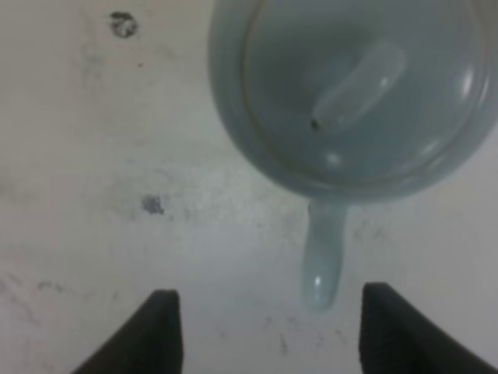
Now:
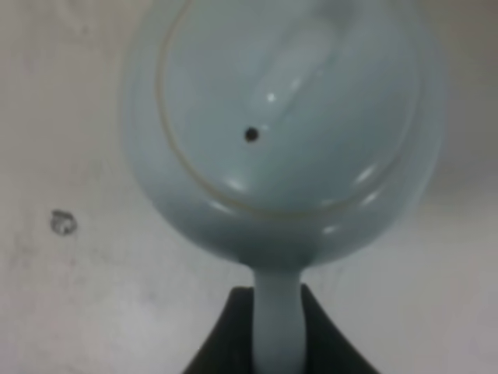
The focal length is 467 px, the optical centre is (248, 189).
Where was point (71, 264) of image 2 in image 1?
[139, 69]
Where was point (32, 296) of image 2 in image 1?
[110, 108]
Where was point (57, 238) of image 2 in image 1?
[120, 43]
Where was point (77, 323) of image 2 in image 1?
[157, 128]
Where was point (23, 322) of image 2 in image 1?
[108, 134]
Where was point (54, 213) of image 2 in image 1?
[110, 16]
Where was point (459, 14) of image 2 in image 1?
out of view
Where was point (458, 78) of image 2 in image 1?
out of view
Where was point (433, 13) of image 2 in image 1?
out of view
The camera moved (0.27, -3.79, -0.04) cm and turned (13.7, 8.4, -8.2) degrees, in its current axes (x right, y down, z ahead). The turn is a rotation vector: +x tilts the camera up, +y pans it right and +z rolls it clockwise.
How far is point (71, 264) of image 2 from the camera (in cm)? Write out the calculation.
Match in image 1: (139, 69)
Lens distortion: small
Without the rotation = (139, 69) rotated by (-13.7, -8.4, 8.2) degrees = (80, 161)
Parallax in y = 161 - 264 = -103 px
Pixels from centre = 161 - 189 = -28 px
Depth = (focal length · move down - pixels from centre · move ahead) / parallax = (467 · (-3.79) - (-28) · (-0.04)) / (-103) = (-1769.93 - 1.12) / (-103) = -1771.05 / (-103) = 17.2 cm
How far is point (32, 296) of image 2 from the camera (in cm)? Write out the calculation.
Match in image 1: (110, 108)
Lens distortion: small
Without the rotation = (110, 108) rotated by (-13.7, -8.4, 8.2) degrees = (41, 194)
Parallax in y = 194 - 296 = -102 px
Pixels from centre = 194 - 189 = 5 px
Depth = (focal length · move down - pixels from centre · move ahead) / parallax = (467 · (-3.79) - 5 · (-0.04)) / (-102) = (-1769.93 - (-0.2)) / (-102) = -1769.73 / (-102) = 17.4 cm
